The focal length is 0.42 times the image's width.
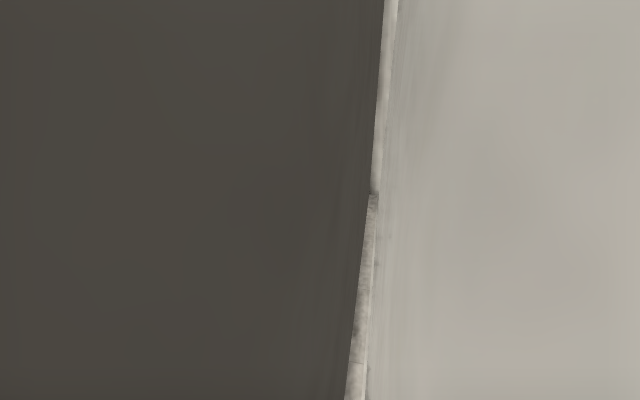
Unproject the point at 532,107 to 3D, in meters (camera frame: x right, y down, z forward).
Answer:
(0.075, -0.033, 0.099)

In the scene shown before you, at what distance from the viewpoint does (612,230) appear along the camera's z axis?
0.202 ft

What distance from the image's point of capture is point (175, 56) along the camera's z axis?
0.093 metres

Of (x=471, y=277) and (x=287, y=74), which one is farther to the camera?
(x=287, y=74)

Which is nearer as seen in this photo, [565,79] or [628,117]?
[628,117]

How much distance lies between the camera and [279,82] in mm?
187

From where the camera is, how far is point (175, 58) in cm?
9.3

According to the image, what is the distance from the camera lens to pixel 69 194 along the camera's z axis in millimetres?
65

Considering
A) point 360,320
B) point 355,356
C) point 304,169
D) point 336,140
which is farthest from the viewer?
point 360,320

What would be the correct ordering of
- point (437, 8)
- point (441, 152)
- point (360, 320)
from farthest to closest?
point (360, 320), point (437, 8), point (441, 152)

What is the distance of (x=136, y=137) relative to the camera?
3.19 inches

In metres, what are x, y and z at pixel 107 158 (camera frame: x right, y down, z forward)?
(-0.055, -0.011, 0.073)

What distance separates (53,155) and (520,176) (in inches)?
5.41

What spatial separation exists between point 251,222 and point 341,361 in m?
1.134

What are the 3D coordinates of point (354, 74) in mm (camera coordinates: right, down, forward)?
(77, -281, 632)

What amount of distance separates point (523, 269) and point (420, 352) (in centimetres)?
18.8

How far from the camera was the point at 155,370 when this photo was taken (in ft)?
0.319

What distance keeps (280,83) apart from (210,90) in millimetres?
85

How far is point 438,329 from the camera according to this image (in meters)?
0.195

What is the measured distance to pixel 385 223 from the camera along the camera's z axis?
1103mm

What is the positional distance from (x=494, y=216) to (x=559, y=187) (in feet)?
0.142

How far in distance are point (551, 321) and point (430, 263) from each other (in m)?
0.164

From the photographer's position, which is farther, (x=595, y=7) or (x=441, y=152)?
(x=441, y=152)
